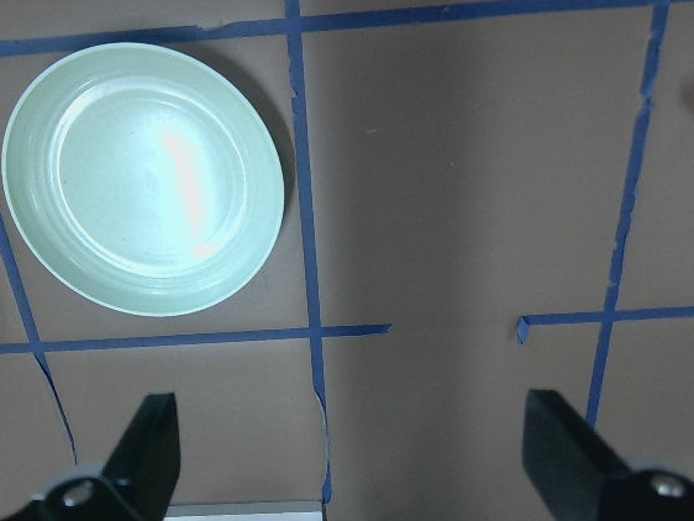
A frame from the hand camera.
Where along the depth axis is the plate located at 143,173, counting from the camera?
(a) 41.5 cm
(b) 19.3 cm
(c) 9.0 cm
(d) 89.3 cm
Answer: (a)
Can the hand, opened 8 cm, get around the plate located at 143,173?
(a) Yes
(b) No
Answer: (b)
